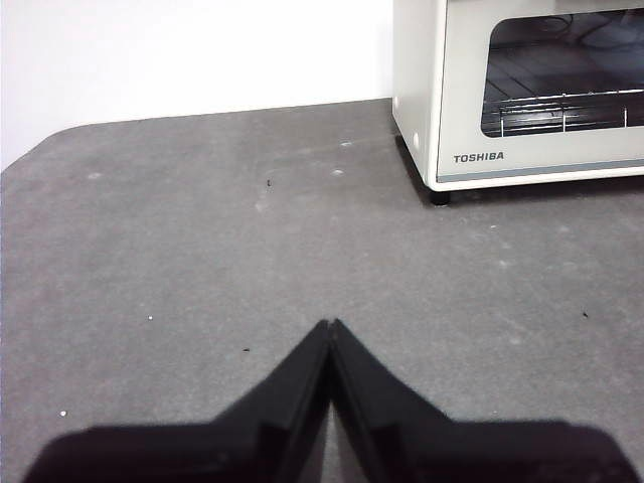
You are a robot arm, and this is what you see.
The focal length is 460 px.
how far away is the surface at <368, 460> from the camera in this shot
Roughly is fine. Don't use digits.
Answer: seven centimetres
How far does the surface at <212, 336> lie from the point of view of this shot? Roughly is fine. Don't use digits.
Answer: thirty centimetres
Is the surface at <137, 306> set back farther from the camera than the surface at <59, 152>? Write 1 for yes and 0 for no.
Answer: 0
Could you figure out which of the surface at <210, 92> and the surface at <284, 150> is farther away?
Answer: the surface at <210, 92>
